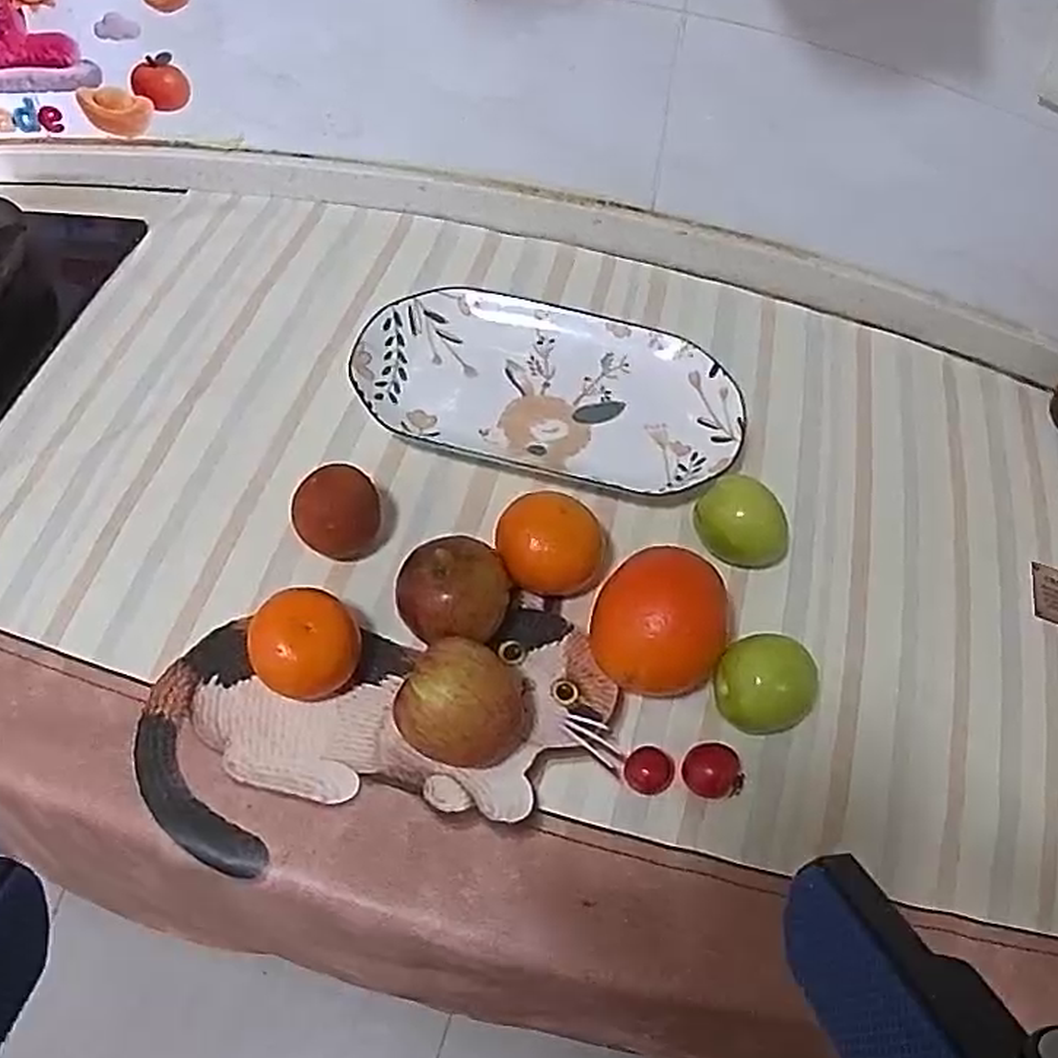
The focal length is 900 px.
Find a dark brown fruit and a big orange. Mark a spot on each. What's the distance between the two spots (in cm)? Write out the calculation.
Dark brown fruit: pixel (336, 512), depth ≈ 53.3 cm
Big orange: pixel (660, 619), depth ≈ 47.2 cm
Gap in the image plane ≈ 19.0 cm
Depth gap = 53.3 - 47.2 = 6.1 cm
Straight-line distance = √(gap in the image plane² + depth gap²) = √(19.0² + 6.1²) = 20.0 cm
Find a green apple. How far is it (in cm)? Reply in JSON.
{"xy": [766, 683], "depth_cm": 46.6}
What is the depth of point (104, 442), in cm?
62.3
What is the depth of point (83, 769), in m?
0.50
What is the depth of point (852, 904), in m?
0.10
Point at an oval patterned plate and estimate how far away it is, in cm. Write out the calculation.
Position in the image: (545, 394)
Opposite edges: (353, 341), (743, 440)
Apparent span = √((743 - 353)² + (440 - 341)²) = 402 px
Actual span ≈ 28.6 cm
Depth = focal length · actual span / apparent span = 900 · 28.6 / 402 = 64.0 cm
